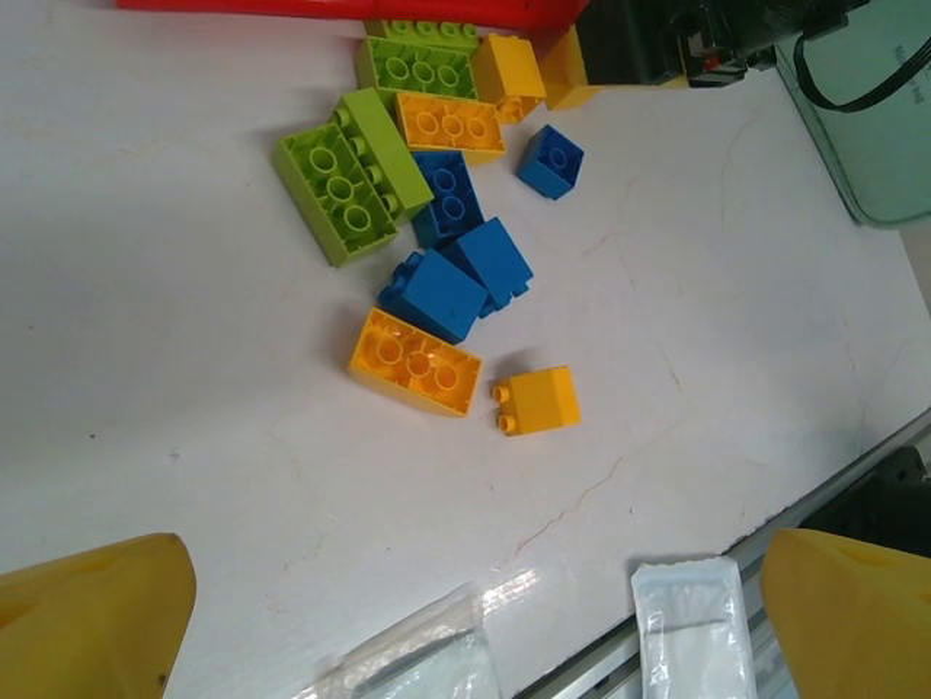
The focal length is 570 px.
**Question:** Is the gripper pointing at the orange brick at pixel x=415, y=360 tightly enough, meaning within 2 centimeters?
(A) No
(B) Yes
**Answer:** A

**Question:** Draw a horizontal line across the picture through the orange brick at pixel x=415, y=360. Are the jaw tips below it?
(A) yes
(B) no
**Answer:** A

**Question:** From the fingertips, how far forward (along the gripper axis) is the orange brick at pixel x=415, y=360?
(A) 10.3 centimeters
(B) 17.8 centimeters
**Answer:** B

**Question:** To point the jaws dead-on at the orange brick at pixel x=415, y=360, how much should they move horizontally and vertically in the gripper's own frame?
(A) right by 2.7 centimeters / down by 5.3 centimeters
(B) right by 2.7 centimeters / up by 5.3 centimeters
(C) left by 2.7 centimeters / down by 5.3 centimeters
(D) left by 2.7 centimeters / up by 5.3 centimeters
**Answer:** C

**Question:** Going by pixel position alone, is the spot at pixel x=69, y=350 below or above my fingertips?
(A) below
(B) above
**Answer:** B

